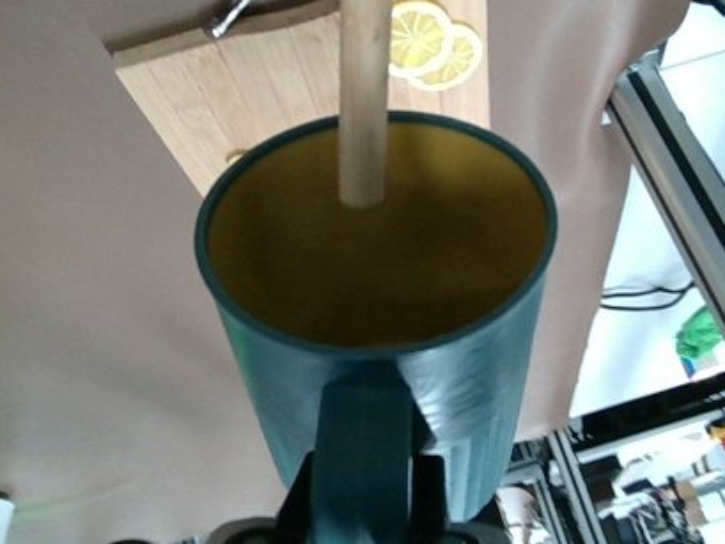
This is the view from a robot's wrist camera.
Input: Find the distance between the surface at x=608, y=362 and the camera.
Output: Roughly 50.7 inches.
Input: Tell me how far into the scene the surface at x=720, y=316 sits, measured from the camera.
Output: About 18.3 inches.
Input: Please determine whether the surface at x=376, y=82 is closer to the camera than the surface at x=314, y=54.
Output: Yep
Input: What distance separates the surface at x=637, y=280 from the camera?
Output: Looks like 38.0 inches.
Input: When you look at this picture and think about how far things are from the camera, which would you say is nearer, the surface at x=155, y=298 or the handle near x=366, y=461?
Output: The handle near x=366, y=461, by the look of it.
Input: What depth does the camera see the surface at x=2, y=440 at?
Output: 36.0 inches from the camera.
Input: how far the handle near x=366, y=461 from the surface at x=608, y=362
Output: approx 49.8 inches
